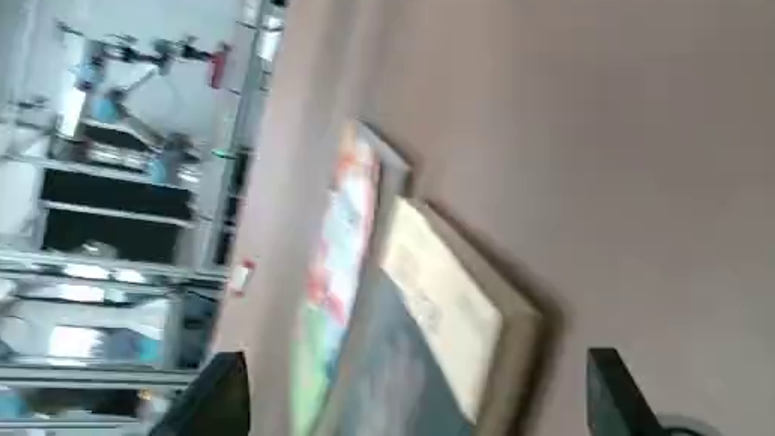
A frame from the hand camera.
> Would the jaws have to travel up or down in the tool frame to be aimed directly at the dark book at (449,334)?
Down
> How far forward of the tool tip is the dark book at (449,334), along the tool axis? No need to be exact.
About 0.12 metres
